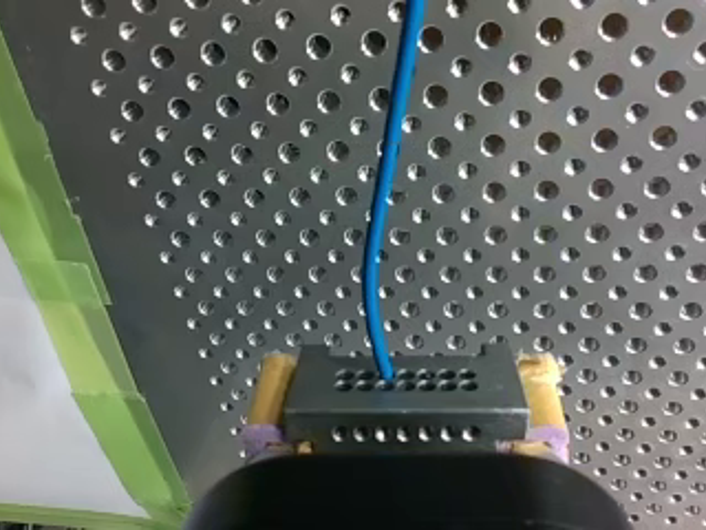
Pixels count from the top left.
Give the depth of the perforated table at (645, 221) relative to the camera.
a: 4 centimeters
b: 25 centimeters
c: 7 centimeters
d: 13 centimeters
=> b: 25 centimeters
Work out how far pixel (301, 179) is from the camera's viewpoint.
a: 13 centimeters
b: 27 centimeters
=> b: 27 centimeters
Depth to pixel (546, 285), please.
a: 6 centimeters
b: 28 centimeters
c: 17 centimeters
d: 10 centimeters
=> b: 28 centimeters
